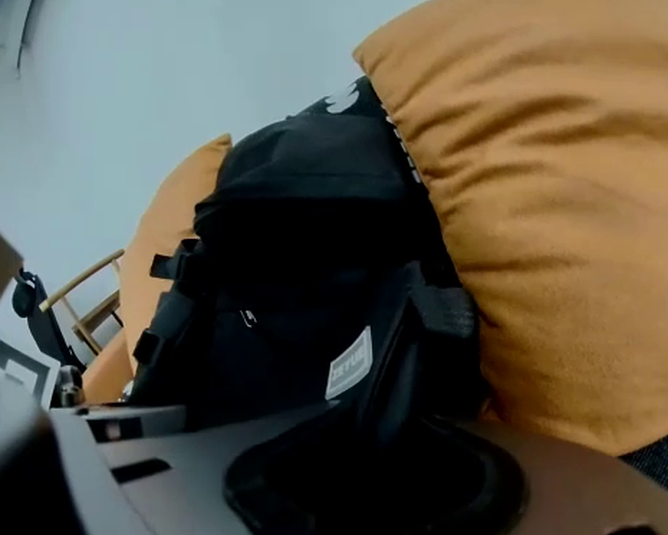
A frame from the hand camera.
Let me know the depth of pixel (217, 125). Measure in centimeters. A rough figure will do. 38 centimeters.
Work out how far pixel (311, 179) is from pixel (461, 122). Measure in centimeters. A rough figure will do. 10 centimeters.
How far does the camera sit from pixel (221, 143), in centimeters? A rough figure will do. 32 centimeters.
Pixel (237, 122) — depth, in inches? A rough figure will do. 14 inches.
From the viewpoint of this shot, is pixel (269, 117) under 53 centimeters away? Yes.
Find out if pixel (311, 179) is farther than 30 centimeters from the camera No.
